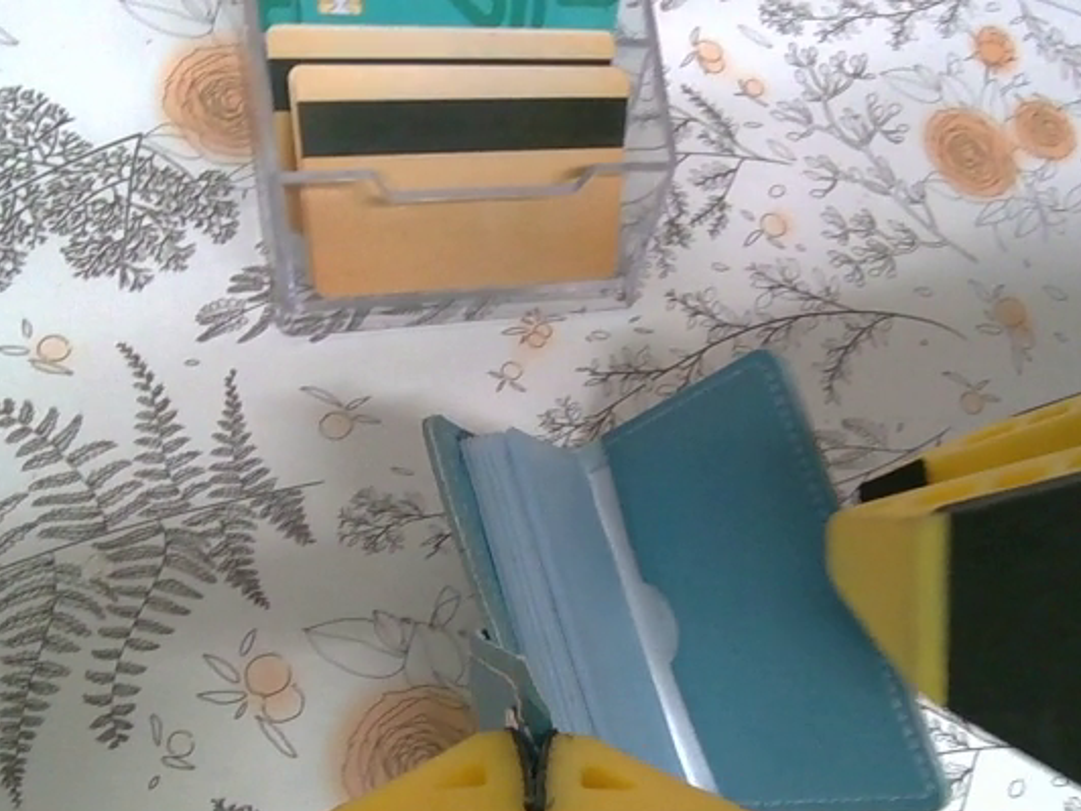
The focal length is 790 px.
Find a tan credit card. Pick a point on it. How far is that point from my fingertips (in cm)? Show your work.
Where the fingertips would meet: pixel (533, 778), depth ≈ 9.4 cm
Tan credit card: pixel (437, 127), depth ≈ 19.6 cm
Forward = object depth - fingertip depth = 19.6 - 9.4 = 10.2 cm
Right of the fingertips ≈ -2.2 cm
Down from the fingertips ≈ -12.4 cm
Straight-line distance = √(forward² + right² + down²) = √(10.2² + (-2.2)² + (-12.4)²) = 16.2 cm
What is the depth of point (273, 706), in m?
0.192
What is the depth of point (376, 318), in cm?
22.2
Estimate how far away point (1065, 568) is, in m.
0.114
